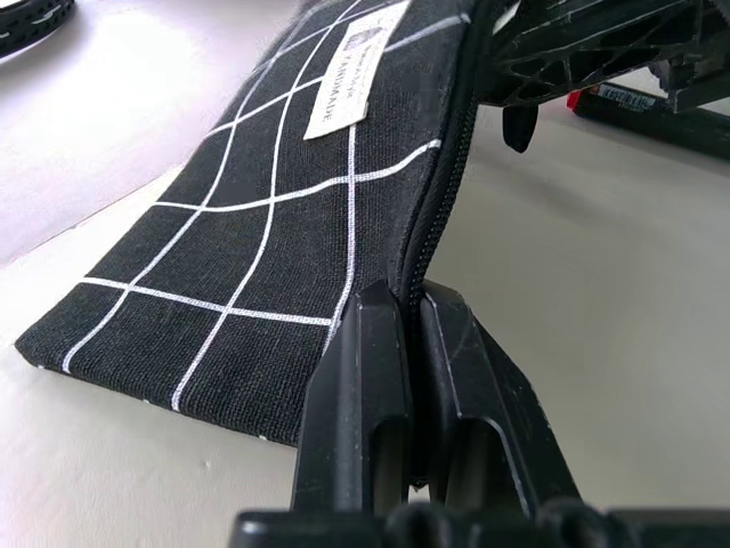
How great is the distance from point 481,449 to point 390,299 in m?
0.030

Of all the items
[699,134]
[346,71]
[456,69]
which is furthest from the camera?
[699,134]

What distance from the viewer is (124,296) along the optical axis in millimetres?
148

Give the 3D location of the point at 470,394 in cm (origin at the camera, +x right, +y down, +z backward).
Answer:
(1.4, 1.6, -6.2)

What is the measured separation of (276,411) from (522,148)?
0.153 m

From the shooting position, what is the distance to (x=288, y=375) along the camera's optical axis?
0.374ft

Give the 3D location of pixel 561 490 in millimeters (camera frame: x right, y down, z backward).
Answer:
(23, 26, -53)

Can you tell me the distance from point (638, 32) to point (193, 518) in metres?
0.174

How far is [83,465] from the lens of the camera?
12.1 centimetres

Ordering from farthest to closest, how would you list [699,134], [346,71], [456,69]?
[699,134]
[346,71]
[456,69]

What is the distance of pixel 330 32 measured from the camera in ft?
0.582

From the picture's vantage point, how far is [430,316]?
7.4cm

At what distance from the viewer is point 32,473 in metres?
0.120

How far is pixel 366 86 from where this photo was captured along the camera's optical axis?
0.456ft

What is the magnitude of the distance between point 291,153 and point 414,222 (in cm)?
8.0

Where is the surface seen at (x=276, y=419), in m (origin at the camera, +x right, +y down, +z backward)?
(-0.022, 0.036, -0.111)

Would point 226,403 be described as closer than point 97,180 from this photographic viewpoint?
Yes

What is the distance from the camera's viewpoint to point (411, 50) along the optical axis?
128 millimetres

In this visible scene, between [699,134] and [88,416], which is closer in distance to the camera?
[88,416]

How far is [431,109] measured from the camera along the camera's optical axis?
0.107 meters

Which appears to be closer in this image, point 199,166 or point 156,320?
point 156,320

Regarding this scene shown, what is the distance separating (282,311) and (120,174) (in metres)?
0.133

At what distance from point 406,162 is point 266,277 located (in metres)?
0.054
